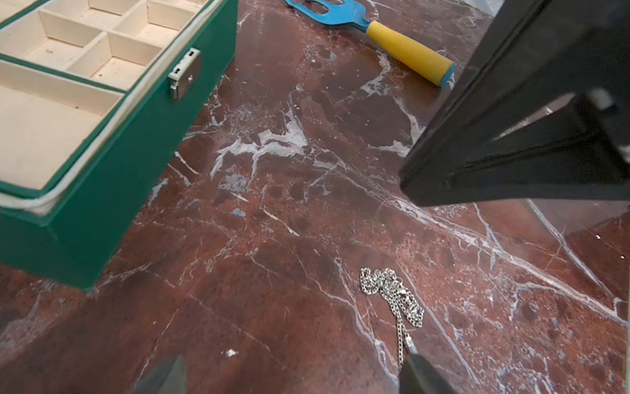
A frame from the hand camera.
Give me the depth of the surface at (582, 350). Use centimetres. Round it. 21 cm.
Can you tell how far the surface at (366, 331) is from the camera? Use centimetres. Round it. 18 cm.
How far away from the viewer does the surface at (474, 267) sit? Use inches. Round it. 9 in.
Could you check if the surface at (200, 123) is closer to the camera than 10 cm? No.
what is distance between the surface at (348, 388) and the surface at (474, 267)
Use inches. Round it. 5 in.
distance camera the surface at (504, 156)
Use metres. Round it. 0.13 m.
